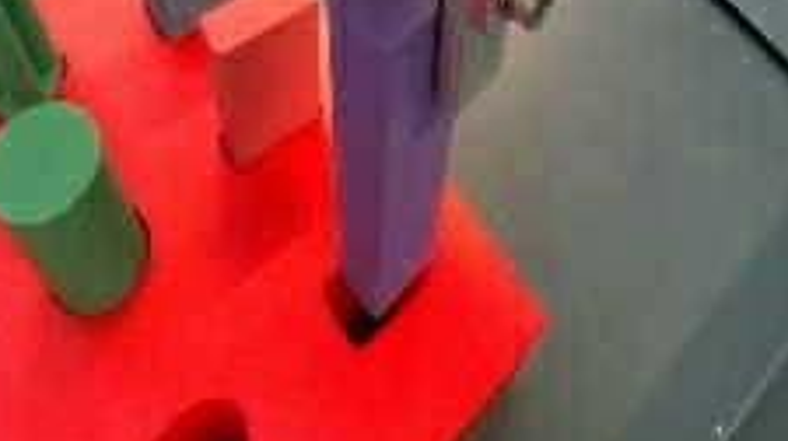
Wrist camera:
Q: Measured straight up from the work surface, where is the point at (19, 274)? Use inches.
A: Its height is 2.0 in.
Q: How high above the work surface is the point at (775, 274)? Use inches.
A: Its height is 0.0 in.
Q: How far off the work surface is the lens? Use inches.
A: It's 9.4 in up.
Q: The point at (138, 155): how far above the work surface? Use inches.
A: Its height is 2.0 in.
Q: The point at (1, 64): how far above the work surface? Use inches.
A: It's 3.1 in up.
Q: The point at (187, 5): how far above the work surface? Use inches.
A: It's 2.4 in up.
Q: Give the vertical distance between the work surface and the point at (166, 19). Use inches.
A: It's 2.4 in up.
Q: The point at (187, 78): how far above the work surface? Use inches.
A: It's 2.0 in up.
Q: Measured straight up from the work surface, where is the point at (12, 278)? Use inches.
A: It's 1.9 in up.
